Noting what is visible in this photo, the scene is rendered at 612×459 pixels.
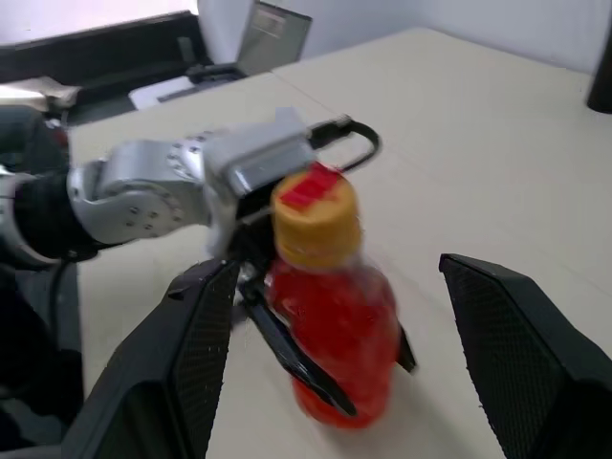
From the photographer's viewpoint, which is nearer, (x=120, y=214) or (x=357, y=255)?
(x=357, y=255)

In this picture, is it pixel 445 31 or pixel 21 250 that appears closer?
pixel 21 250

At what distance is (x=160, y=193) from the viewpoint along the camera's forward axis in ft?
0.758

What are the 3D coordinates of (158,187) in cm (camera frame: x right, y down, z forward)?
(-8.6, -2.8, 22.8)

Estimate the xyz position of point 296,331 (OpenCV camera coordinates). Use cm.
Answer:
(-0.1, 3.9, 14.9)

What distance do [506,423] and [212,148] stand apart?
5.20 inches

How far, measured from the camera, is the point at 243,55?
3.668 feet

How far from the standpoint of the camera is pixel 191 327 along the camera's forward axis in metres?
0.069

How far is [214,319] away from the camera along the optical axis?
82 mm

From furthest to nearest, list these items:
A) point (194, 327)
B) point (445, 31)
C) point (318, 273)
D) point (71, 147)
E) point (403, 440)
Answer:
point (445, 31) > point (71, 147) > point (403, 440) > point (318, 273) > point (194, 327)

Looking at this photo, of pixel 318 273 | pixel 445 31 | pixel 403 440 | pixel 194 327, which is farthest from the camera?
pixel 445 31

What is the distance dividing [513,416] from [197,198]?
20.6 centimetres

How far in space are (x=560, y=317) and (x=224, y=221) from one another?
5.55 inches

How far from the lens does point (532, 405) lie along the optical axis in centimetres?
6.6

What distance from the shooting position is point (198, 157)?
9.19 inches

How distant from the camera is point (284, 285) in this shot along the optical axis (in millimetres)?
143

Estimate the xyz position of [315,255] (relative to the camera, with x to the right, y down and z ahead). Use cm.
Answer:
(0.5, 0.7, 12.5)

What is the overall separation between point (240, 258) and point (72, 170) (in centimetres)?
14.0

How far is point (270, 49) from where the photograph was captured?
1005 millimetres

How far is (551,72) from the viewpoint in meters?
0.631

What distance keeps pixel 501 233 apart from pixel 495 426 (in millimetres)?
329

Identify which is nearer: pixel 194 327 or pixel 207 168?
pixel 194 327

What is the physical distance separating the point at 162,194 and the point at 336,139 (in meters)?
0.115
